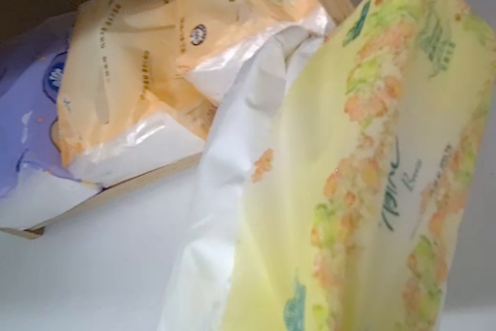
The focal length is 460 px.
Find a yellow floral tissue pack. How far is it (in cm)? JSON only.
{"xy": [335, 172], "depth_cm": 9.6}
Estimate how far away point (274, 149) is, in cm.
11.9
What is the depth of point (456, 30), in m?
0.12
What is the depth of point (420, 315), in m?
0.10
